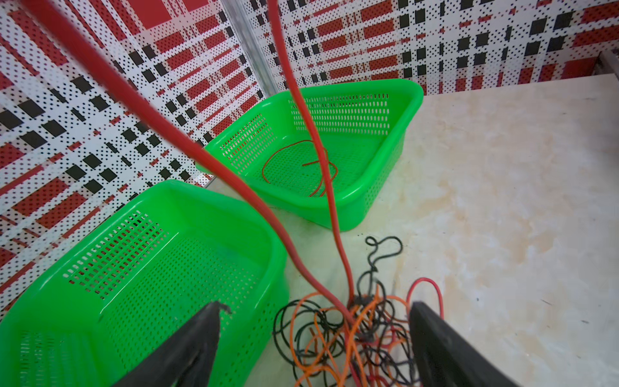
Operator: For this photo, is the point at x=410, y=216 or the point at x=394, y=68 closer to the camera? Reply in plain English.
Robot: Measured from the camera, the closer of the point at x=410, y=216 and the point at x=394, y=68 is the point at x=410, y=216.
Operator: How far does the camera sit from the point at x=382, y=341? No need to be exact. Reply in plain English.
Robot: In camera coordinates, the point at x=382, y=341 has a depth of 21cm.
Operator: what is distance of the point at x=363, y=137 to the camera
No need to be exact. Reply in plain English.
Robot: The z-distance from the camera to the point at x=363, y=137 is 43cm.
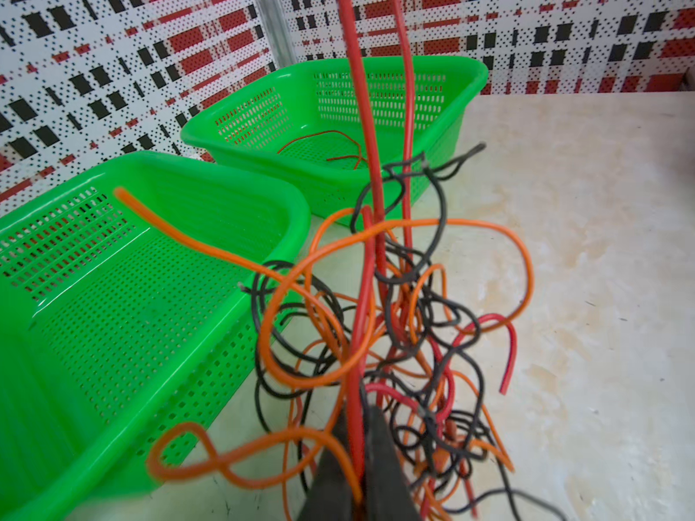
Operator: For this photo, is the point at x=656, y=372 or the point at x=693, y=83 closer to the camera? Reply in plain English.
Robot: Measured from the camera, the closer of the point at x=656, y=372 and the point at x=693, y=83 is the point at x=656, y=372.
Operator: How far does the camera sit from the point at x=625, y=221? No need to be exact. Reply in plain English.
Robot: In camera coordinates, the point at x=625, y=221 has a depth of 27cm.
Operator: what is distance of the point at x=16, y=122 to the camera
No need to be exact. Reply in plain English.
Robot: The z-distance from the camera to the point at x=16, y=122 is 40cm.
